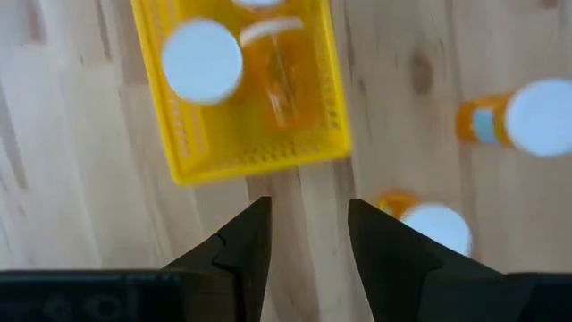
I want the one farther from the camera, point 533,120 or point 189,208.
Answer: Point 189,208.
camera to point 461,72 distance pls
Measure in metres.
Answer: Roughly 0.229 m.
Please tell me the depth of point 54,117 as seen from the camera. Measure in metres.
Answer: Roughly 0.231 m.
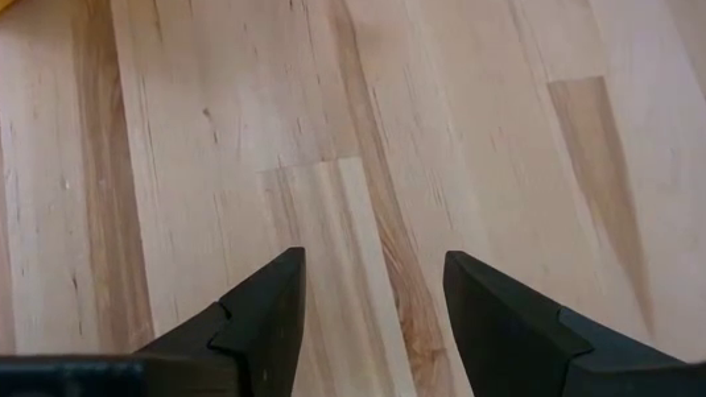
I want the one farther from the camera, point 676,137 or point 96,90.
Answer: Point 676,137.
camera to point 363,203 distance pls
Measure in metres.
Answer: Roughly 0.172 m.
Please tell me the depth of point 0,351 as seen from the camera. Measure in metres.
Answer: Roughly 0.139 m.
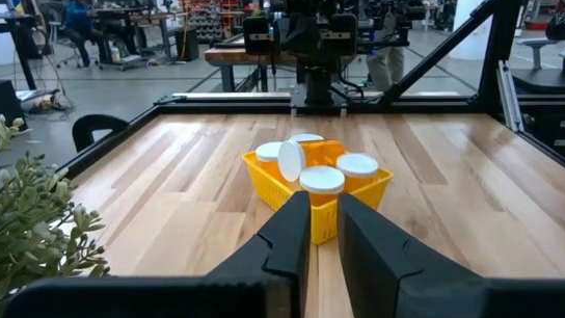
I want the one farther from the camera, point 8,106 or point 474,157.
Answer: Point 8,106.
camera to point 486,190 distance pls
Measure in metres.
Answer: Roughly 0.429 m.
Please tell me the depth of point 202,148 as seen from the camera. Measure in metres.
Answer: Roughly 0.594 m.
